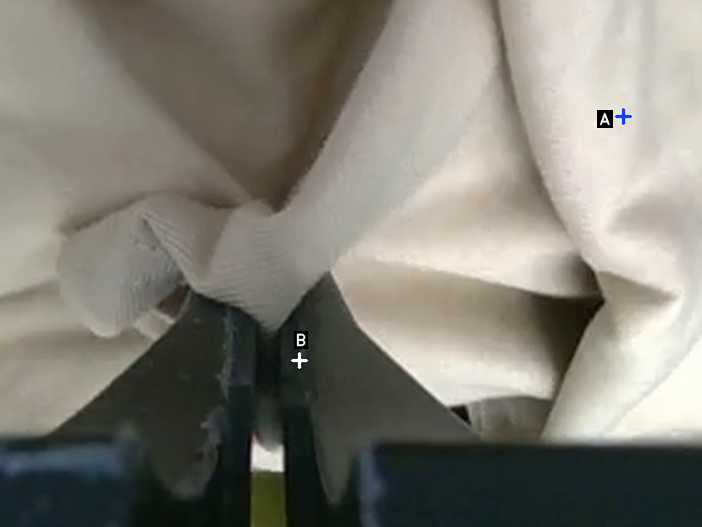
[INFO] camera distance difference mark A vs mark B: 5.7 centimetres.
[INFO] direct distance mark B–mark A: 8.2 centimetres.
